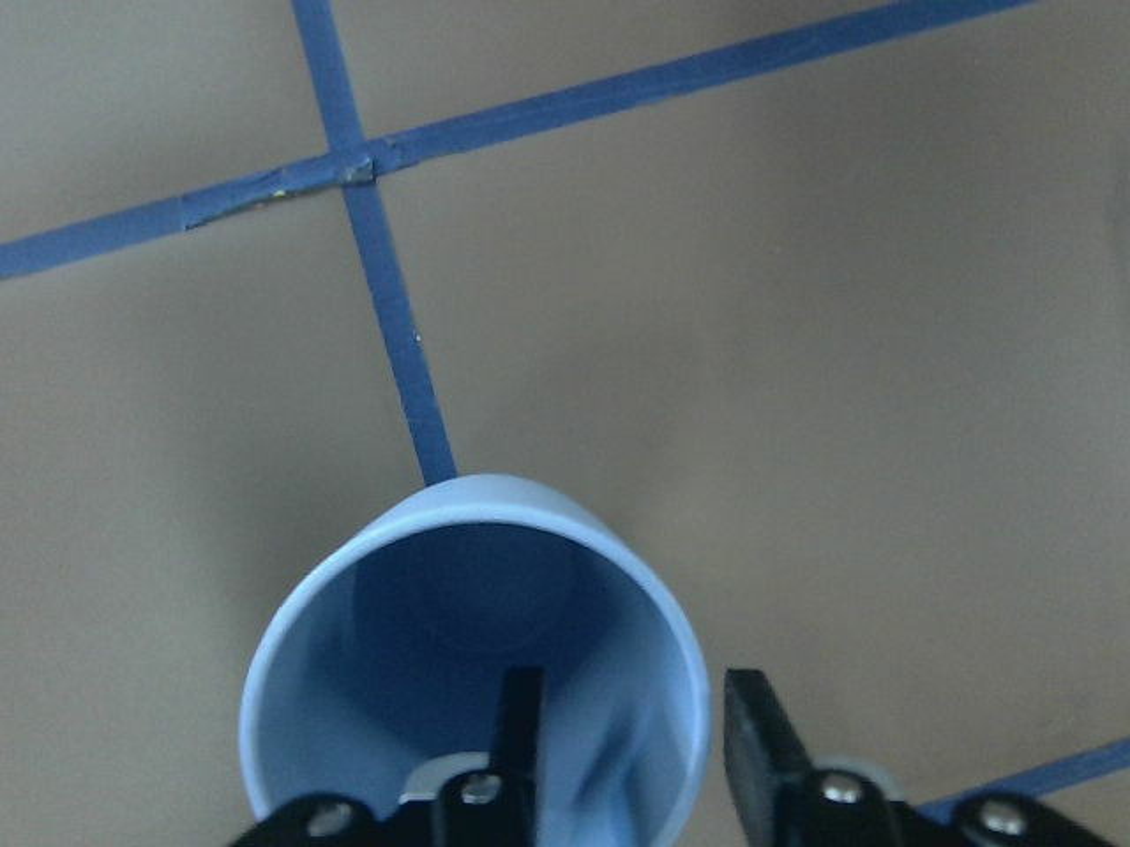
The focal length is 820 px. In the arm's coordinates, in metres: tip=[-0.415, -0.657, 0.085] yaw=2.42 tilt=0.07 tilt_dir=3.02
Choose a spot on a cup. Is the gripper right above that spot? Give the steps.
Cup: pixel (463, 678)
Spot straight below the gripper: (627, 700)
Offset right in the picture ≈ -0.039 m
Offset up in the picture ≈ -0.017 m, after correcting for the viewing angle (in raw pixels, the point is above the landing spot)
Picture right, in the arm's axes = (cos(yaw), sin(yaw)) = (cos(2.42), sin(2.42)) = (-0.751, 0.661)
Picture up, in the arm's axes = (-sin(yaw), cos(yaw)) = (-0.661, -0.751)
Move = offset right × picture right + offset up × picture up = -0.039 × (-0.751, 0.661) + (-0.017) × (-0.661, -0.751) = (0.041, -0.013) m
New position = tip + move = (-0.415, -0.657) + (0.041, -0.013) = (-0.374, -0.670) m
Length of the move = √(0.041² + (-0.013)²) = 0.043 m
Lined up (within 0.02 m)? 0.043 ≥ 0.02, so no
